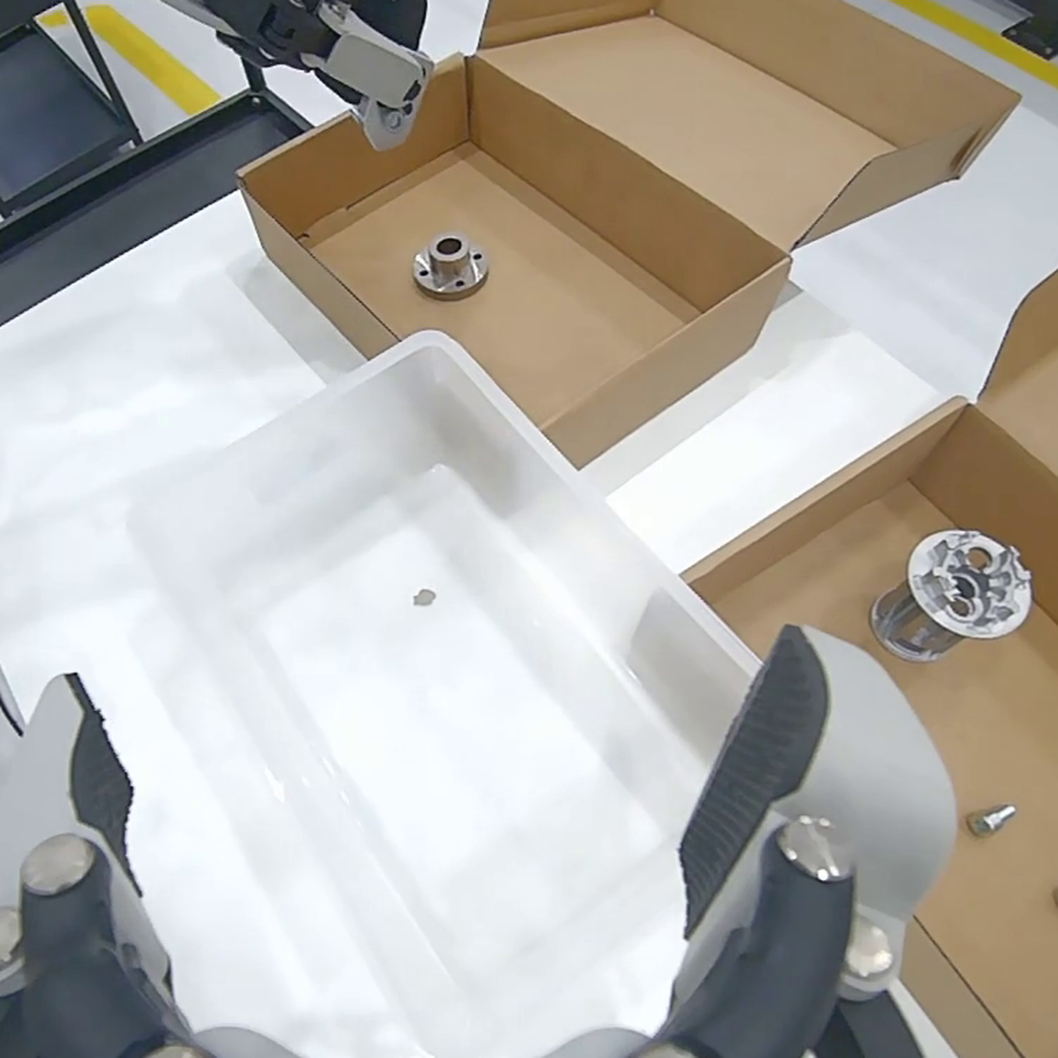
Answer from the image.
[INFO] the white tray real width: 0.325 meters.
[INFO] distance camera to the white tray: 0.380 meters.
